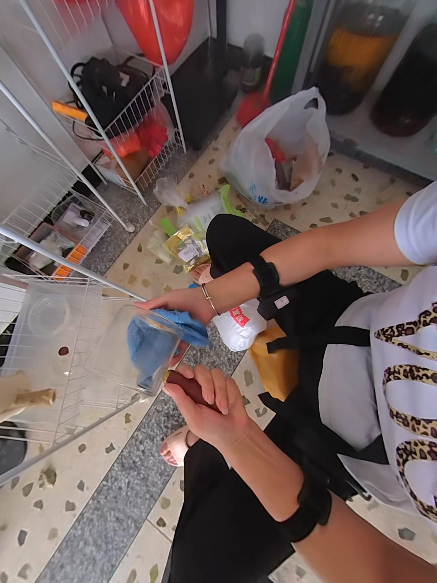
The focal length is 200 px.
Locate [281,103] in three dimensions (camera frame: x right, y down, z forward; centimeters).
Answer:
(25.9, -76.9, 82.8)

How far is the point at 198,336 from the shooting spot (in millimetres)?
334

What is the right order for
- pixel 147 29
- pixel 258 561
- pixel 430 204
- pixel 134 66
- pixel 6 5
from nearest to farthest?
pixel 430 204 → pixel 258 561 → pixel 6 5 → pixel 147 29 → pixel 134 66

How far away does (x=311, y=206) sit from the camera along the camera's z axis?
1001 mm

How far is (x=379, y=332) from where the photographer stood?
0.757 ft

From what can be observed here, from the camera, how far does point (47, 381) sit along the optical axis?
501 millimetres

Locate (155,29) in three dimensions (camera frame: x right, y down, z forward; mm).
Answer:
(-198, -830, 642)

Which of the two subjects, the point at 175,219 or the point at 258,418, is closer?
the point at 258,418

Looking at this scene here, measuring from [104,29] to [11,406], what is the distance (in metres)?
1.220

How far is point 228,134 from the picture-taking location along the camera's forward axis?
118.5 cm

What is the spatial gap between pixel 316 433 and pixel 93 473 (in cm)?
83.9

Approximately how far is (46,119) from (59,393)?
0.901m

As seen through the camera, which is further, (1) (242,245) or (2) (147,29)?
(2) (147,29)

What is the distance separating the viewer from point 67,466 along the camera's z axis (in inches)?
28.93

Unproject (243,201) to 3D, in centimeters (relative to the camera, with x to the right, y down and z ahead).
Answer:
(12.4, -45.3, 101.7)

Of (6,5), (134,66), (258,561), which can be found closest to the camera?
(258,561)

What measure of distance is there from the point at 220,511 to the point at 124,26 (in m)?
1.396

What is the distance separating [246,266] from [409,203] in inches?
8.46

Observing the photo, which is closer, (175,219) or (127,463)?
(127,463)

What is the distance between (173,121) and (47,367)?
1.097 metres

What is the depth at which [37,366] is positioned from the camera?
52.1 cm

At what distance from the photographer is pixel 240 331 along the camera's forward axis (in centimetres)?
68.8

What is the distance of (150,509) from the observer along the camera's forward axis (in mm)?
686
